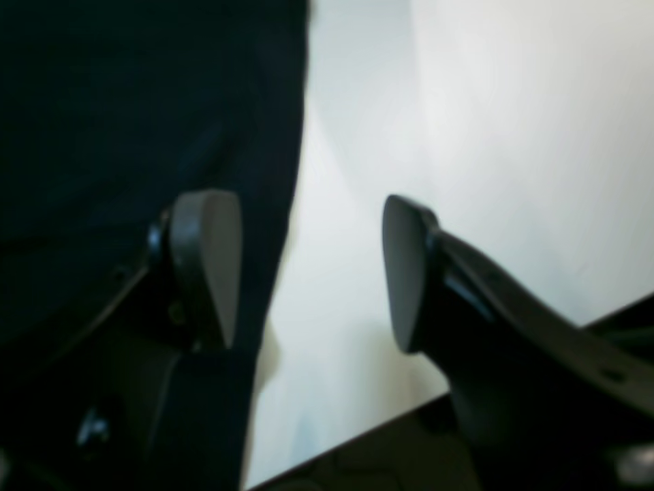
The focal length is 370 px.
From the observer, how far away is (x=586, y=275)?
25.4 cm

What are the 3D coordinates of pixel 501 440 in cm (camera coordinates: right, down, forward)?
(3.2, 3.6, 7.0)

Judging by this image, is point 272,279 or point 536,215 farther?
point 536,215

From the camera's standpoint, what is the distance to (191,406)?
15.2cm

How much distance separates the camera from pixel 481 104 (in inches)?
11.50

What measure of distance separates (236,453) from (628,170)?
0.360 meters

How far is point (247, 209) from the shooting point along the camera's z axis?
19.5 cm

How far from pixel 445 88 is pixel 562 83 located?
129mm

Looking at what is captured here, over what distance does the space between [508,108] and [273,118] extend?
19.4cm

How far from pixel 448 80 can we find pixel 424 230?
0.247 metres

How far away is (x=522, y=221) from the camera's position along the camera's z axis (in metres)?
0.256

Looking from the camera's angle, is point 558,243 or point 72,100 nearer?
point 72,100

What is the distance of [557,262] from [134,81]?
0.926 ft

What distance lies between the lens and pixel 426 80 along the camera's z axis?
0.284 m

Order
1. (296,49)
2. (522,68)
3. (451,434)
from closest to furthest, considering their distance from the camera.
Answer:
(451,434)
(296,49)
(522,68)

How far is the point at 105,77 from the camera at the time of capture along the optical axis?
20.0 centimetres

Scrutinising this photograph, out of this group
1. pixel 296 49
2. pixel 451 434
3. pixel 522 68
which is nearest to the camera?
pixel 451 434

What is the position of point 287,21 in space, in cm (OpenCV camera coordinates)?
(-2.8, -15.7, 26.1)

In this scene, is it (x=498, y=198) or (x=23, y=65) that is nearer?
(x=23, y=65)

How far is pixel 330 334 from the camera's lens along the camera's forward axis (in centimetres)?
18.5

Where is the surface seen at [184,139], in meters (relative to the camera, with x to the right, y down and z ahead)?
(-0.078, -0.058, 0.200)

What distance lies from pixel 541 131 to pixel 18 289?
351 millimetres

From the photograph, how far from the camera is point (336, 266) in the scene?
200mm
